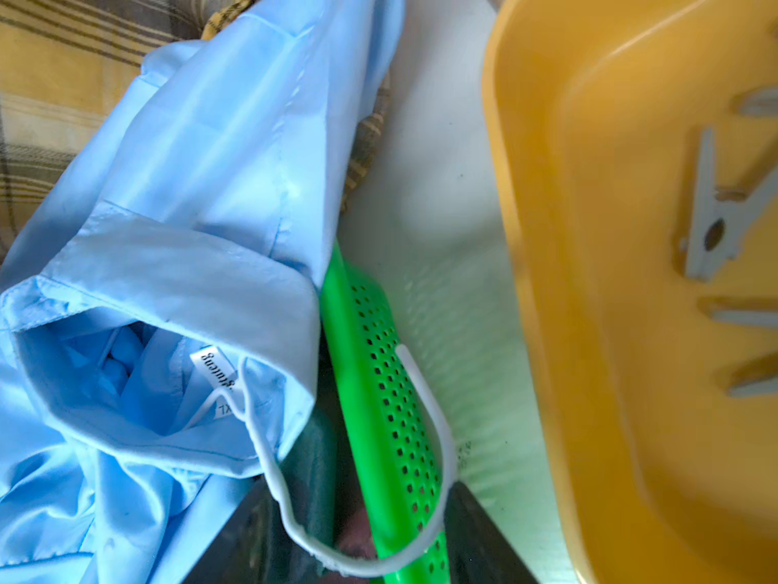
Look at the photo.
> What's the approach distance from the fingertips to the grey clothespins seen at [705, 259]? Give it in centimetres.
Approx. 6.1 cm.
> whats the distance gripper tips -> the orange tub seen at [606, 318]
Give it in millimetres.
The fingertips are 134 mm from the orange tub seen at [606, 318].
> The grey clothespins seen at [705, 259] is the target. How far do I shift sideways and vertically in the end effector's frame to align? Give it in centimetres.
The in-plane displacement from the gripper axis to the grey clothespins seen at [705, 259] amounts to 13.2 cm right and 4.3 cm up.
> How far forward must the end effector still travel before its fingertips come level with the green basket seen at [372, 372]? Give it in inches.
Estimated 1.8 in.
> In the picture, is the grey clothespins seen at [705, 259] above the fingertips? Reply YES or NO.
YES.
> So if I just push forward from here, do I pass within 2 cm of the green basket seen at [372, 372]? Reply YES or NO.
YES
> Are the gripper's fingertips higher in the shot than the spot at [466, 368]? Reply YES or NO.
NO.
